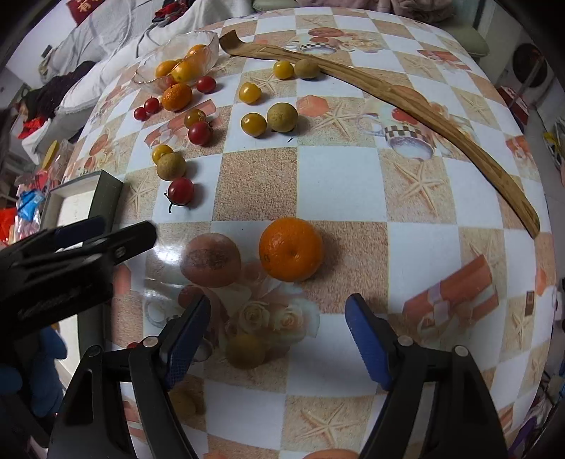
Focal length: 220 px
Distance (the surface at (346, 403), the surface at (393, 185)) ... 166mm.
depth to the surface at (393, 185) ... 145mm.
distance from camera to the surface at (310, 67) ... 164mm.
camera depth of the surface at (441, 309) ... 120mm.
range to the surface at (346, 403) ... 119mm.
the surface at (386, 347) range from camera ... 69mm.
